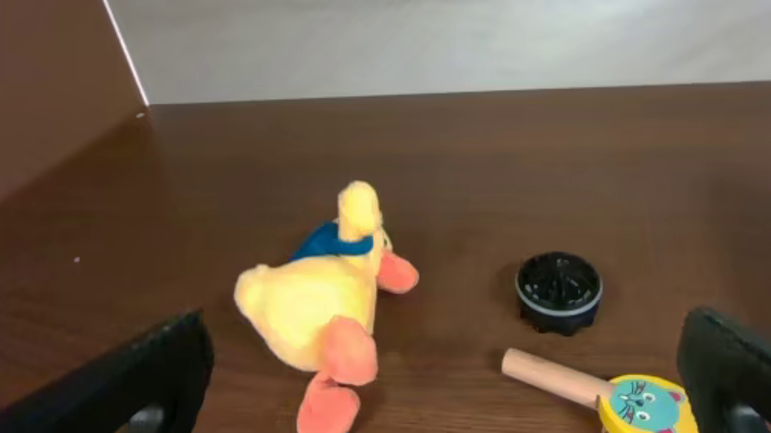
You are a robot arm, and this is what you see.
<question>Suppose a detector swapped the horizontal pixel positions of the wooden handle and the yellow plush duck, with x growing rightward. Would the x-value it gives the wooden handle be too large or too small?</question>
<answer>Too small</answer>
<question>For someone standing behind the camera and facing the same way, is the yellow plush duck to their right or left of the wooden handle?</question>
<answer>Left</answer>
<question>Measuring in pixels up from the bottom edge of the photo, is the wooden handle at a greater height than the yellow plush duck?</question>
<answer>No</answer>
